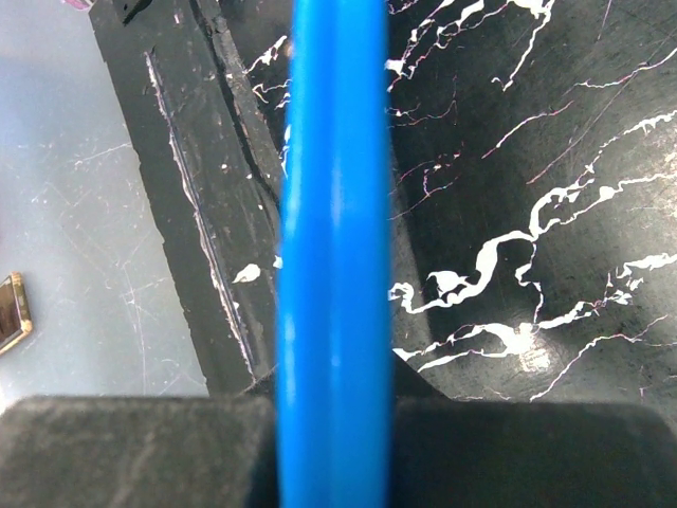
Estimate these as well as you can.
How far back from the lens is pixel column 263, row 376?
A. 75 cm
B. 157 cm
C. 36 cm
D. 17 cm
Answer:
C
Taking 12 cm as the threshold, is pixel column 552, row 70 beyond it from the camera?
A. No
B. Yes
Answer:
B
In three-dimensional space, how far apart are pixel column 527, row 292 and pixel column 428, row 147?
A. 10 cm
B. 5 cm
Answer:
A
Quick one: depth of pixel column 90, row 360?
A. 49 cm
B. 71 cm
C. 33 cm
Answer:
A
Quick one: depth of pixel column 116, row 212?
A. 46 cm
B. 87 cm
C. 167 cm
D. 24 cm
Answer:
A
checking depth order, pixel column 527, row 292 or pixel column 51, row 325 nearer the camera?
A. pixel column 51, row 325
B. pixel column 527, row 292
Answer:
B
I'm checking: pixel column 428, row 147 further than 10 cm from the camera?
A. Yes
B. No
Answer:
A
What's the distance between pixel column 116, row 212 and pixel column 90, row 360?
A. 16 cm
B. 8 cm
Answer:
A
